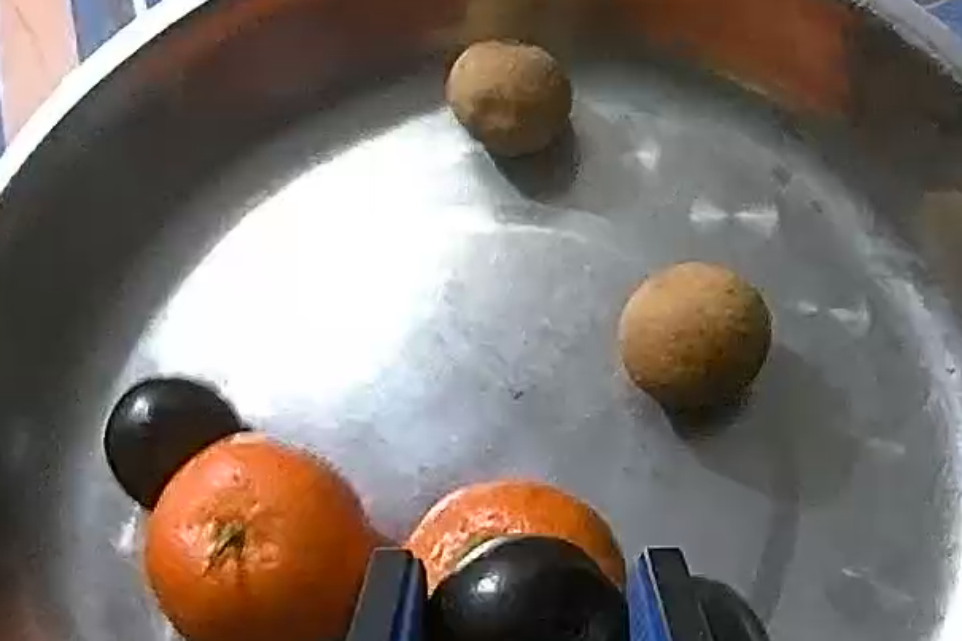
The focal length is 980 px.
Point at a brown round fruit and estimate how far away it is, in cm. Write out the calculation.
Position in the image: (692, 330)
Edge pixels: (635, 292), (754, 379)
Size in the image = √((754 − 635)² + (379 − 292)²) = 147 px
Physical size ≈ 2.5 cm
Depth = focal length × physical size ÷ size in the image = 980 × 2.5 ÷ 147 = 16.7 cm
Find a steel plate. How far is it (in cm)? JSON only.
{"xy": [250, 201], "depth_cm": 20.5}
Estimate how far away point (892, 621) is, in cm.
15.7
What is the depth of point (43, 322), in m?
0.19
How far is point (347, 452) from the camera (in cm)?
18.4
